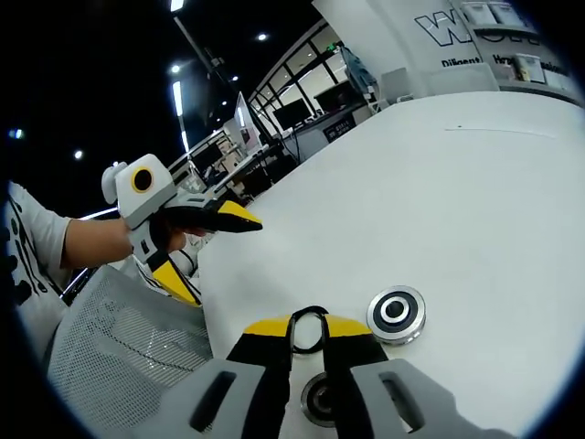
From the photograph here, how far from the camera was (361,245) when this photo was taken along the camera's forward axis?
202 millimetres

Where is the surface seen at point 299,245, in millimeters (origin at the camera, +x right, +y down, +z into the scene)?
(-2, 29, 267)

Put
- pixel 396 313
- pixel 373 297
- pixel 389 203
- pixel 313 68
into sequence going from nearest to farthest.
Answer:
pixel 396 313 < pixel 373 297 < pixel 389 203 < pixel 313 68

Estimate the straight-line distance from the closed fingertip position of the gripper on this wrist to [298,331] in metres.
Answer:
0.047

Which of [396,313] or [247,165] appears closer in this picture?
[396,313]

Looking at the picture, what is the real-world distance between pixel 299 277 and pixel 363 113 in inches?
95.55

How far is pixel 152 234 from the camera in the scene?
0.170 m

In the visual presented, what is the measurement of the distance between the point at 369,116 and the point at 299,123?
1.016m

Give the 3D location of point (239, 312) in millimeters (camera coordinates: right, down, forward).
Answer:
(-76, 110, 217)

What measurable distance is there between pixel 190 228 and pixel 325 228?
0.578ft

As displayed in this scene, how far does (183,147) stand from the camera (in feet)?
14.235

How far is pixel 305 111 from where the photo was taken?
254.9 centimetres

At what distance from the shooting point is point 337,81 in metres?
2.884

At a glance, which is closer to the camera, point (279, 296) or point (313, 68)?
point (279, 296)

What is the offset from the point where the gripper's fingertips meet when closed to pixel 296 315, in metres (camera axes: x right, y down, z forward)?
(-0.008, 0.025, 0.045)

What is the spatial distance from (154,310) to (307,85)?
14.597ft

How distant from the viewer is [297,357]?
0.441 feet

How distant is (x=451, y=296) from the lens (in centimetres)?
10.3

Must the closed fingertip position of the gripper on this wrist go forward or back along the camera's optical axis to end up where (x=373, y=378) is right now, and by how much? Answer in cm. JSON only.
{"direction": "back", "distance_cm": 7.9}

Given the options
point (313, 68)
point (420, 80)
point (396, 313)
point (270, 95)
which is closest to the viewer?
point (396, 313)

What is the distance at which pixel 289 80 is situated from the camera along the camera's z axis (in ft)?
11.539

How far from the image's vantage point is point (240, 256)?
0.337m

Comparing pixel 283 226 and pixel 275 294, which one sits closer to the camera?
pixel 275 294

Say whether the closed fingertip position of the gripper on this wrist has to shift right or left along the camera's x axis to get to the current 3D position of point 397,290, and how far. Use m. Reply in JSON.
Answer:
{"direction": "right", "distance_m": 0.064}

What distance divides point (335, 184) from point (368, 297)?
0.260 m

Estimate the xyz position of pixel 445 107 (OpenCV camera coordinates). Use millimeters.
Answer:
(489, -396, 424)

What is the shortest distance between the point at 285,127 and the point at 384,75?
5.037 ft
